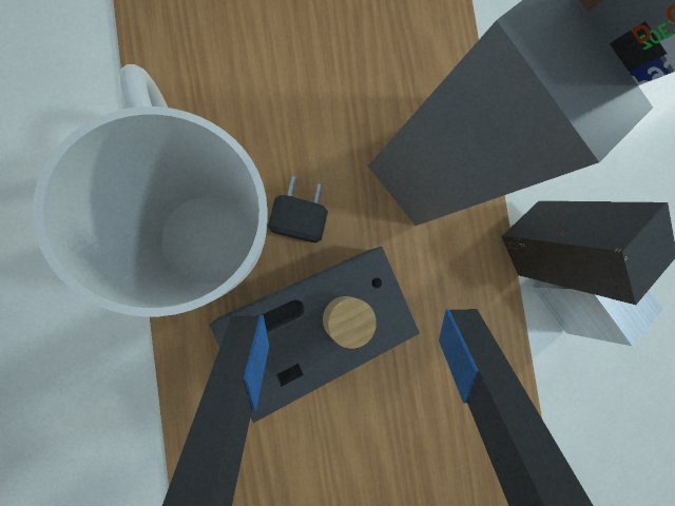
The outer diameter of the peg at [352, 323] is 2.8 cm.
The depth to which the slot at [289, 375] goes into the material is 1.2 cm.
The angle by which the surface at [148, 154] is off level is 88 degrees.
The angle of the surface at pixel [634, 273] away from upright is 72 degrees.
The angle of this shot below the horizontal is 77 degrees.
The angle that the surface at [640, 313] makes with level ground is 0 degrees.
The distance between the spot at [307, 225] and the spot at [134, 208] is 9.8 cm.
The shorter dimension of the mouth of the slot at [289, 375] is 0.8 cm.
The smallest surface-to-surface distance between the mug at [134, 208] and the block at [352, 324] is 1.5 cm.
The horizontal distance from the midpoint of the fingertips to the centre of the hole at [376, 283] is 3.5 cm.
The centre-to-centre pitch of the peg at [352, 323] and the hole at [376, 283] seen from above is 3.1 cm.
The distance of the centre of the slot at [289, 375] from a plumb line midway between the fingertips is 4.5 cm.
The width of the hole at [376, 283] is 0.7 cm.
